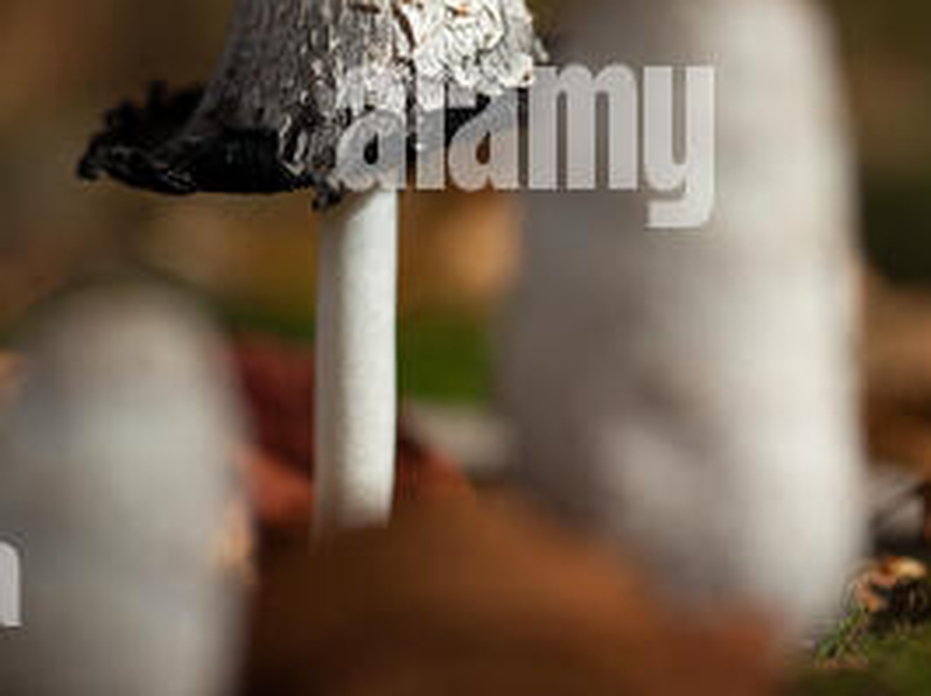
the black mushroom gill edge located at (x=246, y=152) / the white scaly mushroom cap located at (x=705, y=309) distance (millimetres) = 84
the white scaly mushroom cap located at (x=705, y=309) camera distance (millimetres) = 409
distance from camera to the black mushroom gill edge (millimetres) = 446
